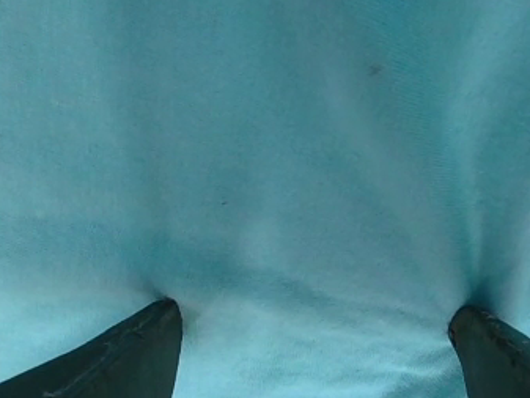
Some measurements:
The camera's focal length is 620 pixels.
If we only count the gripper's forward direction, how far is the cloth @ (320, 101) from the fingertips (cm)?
1.1
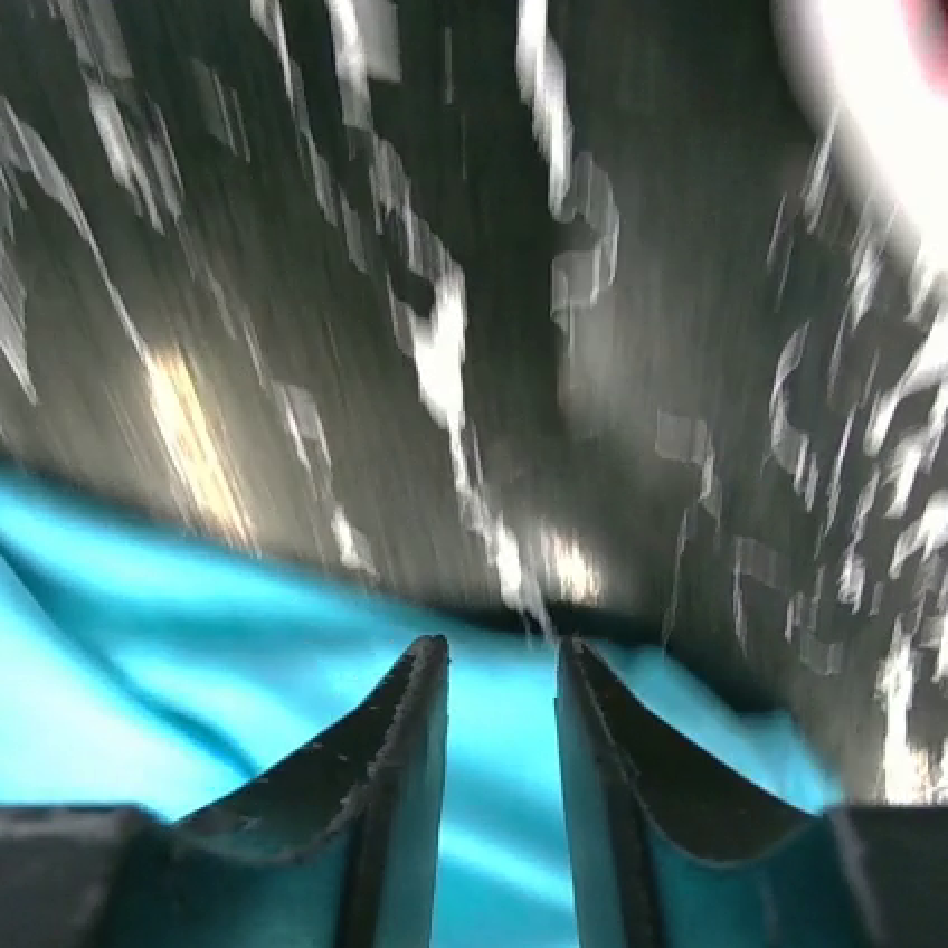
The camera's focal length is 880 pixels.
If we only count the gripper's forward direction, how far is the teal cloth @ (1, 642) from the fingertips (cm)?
3.8
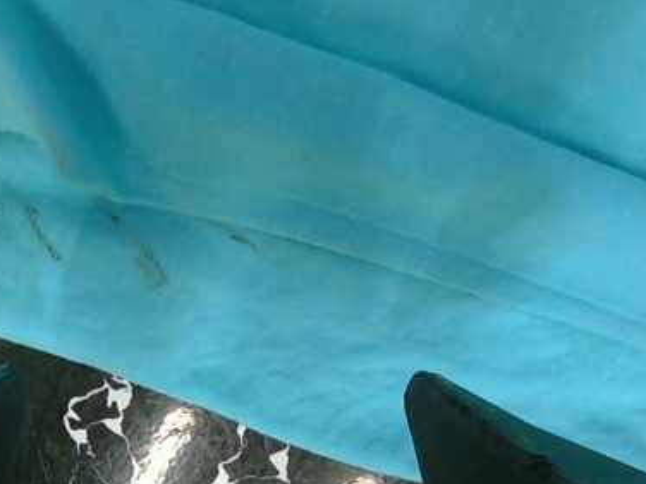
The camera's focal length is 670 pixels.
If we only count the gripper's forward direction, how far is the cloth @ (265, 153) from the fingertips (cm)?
4.0
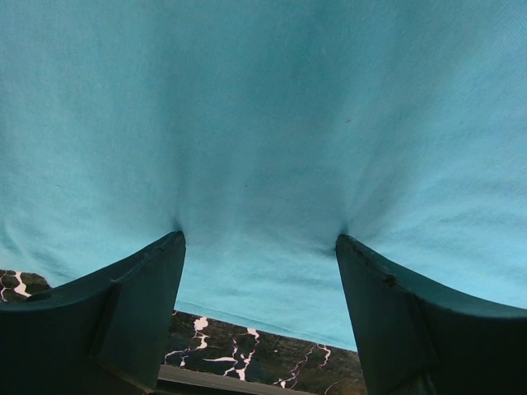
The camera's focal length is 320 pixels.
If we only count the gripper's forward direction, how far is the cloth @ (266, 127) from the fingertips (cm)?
1.5
